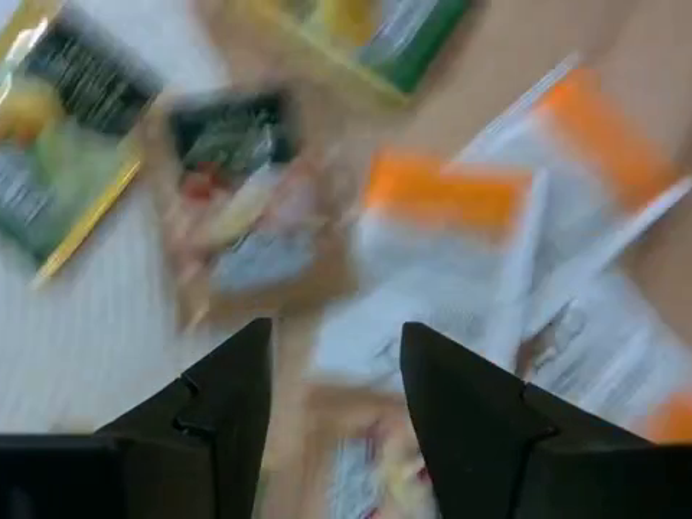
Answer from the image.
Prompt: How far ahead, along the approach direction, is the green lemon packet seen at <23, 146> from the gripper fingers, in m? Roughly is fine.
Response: 0.08 metres

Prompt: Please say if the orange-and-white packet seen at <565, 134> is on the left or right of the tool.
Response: right

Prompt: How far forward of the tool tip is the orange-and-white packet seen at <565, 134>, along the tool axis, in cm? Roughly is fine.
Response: 10 centimetres

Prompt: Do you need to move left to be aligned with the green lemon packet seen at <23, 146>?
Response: yes

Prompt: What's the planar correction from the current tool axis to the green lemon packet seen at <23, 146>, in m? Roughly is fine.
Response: left 0.11 metres / up 0.04 metres

